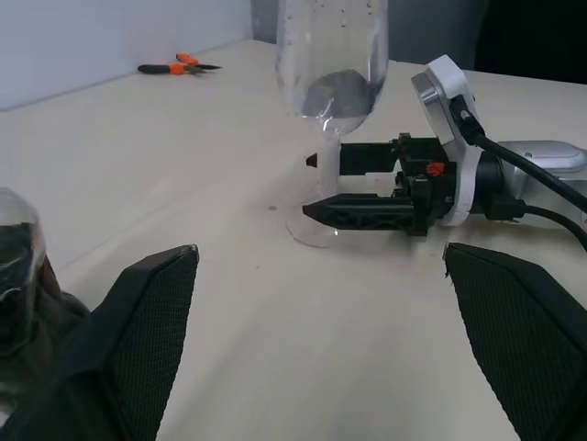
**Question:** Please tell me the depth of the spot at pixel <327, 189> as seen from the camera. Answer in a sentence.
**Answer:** From where the picture was taken, the spot at pixel <327, 189> is about 29.1 centimetres away.

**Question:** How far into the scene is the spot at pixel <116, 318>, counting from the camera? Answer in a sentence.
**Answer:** The depth of the spot at pixel <116, 318> is 6.3 centimetres.

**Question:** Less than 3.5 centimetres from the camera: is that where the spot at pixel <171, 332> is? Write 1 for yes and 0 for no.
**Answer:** 0

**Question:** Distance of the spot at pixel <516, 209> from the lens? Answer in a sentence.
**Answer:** The spot at pixel <516, 209> lies at roughly 25.2 centimetres from the camera.

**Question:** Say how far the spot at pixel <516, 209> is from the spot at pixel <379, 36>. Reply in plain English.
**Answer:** Straight-line distance, the spot at pixel <516, 209> to the spot at pixel <379, 36>: 15.3 centimetres.

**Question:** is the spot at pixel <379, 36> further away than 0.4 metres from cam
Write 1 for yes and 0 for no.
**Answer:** 0

